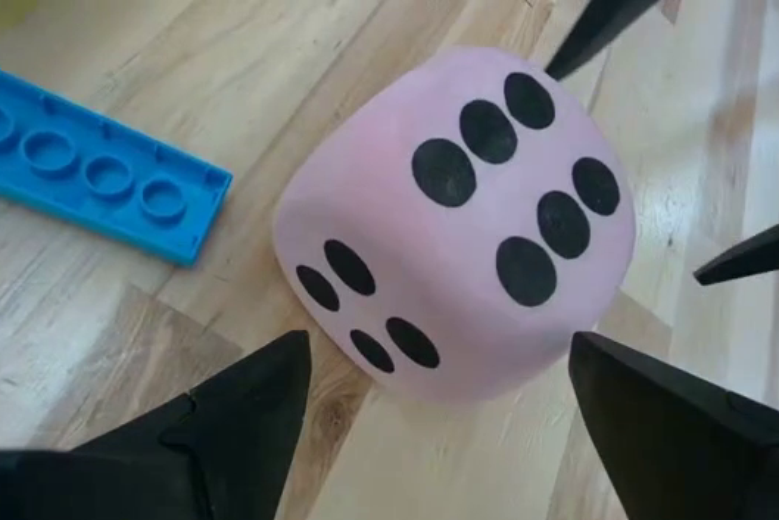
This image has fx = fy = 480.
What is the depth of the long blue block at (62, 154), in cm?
14.3
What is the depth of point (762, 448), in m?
0.058
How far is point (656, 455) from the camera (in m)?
0.077
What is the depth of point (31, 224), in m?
0.139
